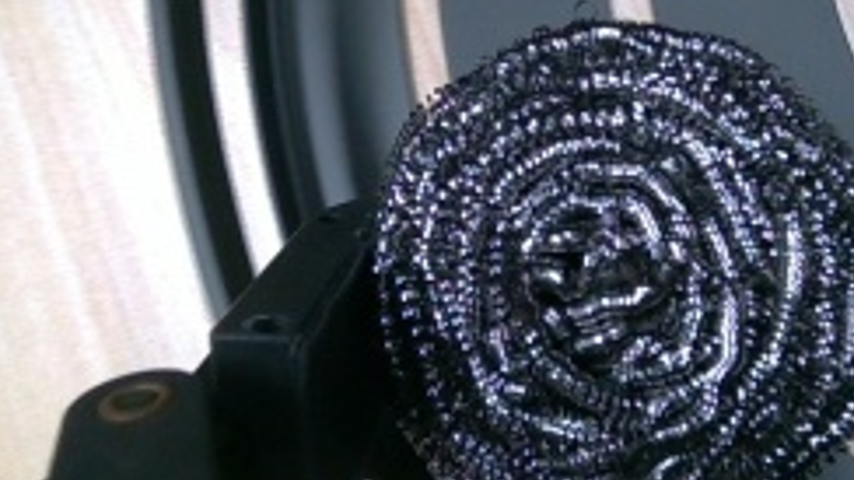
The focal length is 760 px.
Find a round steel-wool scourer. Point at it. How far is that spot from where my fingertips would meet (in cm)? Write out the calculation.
Where the fingertips would meet: at (600, 250), depth ≈ 11.2 cm
Round steel-wool scourer: at (638, 261), depth ≈ 6.4 cm
Forward = object depth - fingertip depth = 6.4 - 11.2 = -4.8 cm
Right of the fingertips ≈ -0.1 cm
Down from the fingertips ≈ -0.3 cm
Distance = √(forward² + right² + down²) = √((-4.8)² + (-0.1)² + (-0.3)²) = 4.8 cm
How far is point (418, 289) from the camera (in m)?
0.070
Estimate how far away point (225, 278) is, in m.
0.146
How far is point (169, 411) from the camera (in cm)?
6.3
